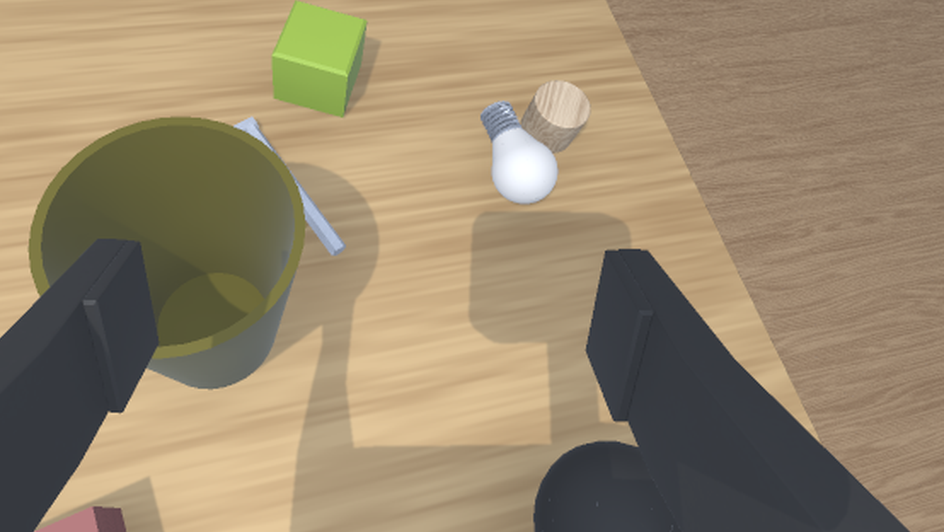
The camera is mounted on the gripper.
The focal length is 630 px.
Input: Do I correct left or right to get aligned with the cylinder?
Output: right
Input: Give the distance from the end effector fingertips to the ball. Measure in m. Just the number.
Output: 0.140
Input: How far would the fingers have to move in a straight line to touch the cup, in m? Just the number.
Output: 0.144
